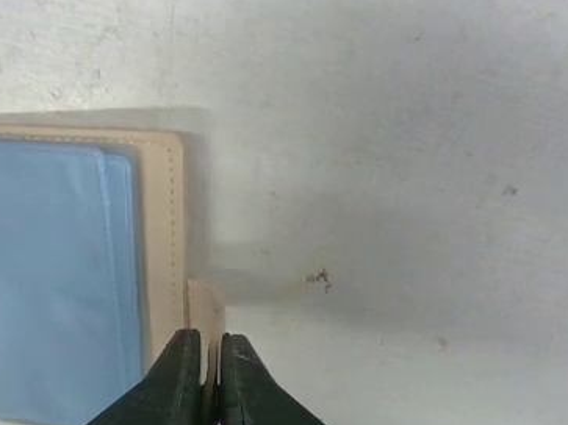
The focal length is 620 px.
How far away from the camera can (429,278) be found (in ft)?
0.63

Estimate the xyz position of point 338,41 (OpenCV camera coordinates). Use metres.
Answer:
(0.014, -0.045, 0.170)

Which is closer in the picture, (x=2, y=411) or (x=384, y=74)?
(x=384, y=74)

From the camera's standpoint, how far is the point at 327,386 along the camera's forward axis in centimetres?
20.5

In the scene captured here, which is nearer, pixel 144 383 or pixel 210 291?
pixel 144 383

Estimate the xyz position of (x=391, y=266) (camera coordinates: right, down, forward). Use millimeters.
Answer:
(33, 17, 191)

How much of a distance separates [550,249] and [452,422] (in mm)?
67

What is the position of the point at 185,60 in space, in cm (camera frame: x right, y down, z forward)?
(-2.7, -4.1, 16.9)

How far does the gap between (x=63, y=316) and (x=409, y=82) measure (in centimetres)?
12.2

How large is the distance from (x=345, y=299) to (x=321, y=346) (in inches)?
0.72

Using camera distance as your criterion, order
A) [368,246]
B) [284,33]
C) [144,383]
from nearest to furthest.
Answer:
[144,383], [284,33], [368,246]

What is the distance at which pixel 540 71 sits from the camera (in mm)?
175

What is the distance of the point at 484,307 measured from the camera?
0.20 meters

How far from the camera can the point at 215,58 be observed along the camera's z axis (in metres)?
0.17

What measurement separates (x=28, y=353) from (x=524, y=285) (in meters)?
0.16

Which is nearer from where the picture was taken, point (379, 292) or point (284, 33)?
point (284, 33)

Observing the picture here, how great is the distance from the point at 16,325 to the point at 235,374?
0.11 meters

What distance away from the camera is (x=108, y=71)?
169 millimetres

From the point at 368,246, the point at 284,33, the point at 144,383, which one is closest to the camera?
the point at 144,383

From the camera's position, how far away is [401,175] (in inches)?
7.18

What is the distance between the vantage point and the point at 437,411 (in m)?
0.21

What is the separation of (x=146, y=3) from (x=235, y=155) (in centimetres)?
4.7

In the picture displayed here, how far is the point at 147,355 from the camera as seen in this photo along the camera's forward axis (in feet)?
0.62
